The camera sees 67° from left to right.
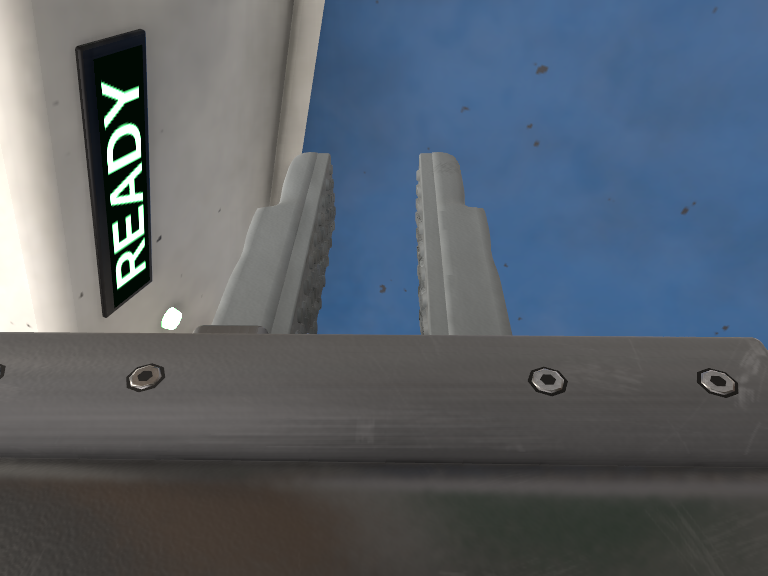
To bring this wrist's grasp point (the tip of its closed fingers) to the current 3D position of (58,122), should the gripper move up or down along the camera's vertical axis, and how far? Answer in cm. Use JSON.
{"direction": "up", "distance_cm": 2.5}

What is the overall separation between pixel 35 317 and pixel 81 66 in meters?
0.102

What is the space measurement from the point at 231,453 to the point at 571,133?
265 millimetres

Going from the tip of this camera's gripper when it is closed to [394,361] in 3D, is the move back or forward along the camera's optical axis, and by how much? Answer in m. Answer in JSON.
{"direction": "back", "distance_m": 0.086}

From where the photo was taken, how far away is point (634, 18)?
25.2 cm

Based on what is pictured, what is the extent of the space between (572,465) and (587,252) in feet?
0.893

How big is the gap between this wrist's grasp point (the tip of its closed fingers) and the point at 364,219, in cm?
19.6

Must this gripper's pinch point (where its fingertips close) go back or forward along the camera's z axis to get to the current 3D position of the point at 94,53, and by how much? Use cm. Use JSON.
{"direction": "forward", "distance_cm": 2.8}

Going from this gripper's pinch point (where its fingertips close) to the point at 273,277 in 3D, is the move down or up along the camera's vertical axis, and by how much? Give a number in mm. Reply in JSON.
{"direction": "down", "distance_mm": 27}

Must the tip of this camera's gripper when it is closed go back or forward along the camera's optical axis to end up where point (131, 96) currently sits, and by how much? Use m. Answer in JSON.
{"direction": "forward", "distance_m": 0.051}

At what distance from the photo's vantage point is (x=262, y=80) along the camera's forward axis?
308mm

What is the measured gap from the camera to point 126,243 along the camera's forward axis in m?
0.245

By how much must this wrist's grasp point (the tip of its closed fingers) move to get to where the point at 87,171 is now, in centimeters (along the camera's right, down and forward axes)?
(-10.5, -1.4, 4.9)

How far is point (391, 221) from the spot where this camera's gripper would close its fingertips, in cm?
19.0

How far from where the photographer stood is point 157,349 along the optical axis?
0.254ft

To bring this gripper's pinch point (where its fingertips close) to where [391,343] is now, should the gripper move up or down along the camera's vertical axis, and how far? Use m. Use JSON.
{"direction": "down", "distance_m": 0.036}

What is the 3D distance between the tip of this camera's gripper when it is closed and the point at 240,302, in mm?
69

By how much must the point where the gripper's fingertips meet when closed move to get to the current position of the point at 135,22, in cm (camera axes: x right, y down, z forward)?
(-8.5, -6.5, 4.3)

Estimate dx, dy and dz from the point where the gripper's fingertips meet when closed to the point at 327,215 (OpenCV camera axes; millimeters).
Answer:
(-12, 11, -18)

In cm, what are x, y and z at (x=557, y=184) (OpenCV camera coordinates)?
(9.1, -5.4, 30.3)
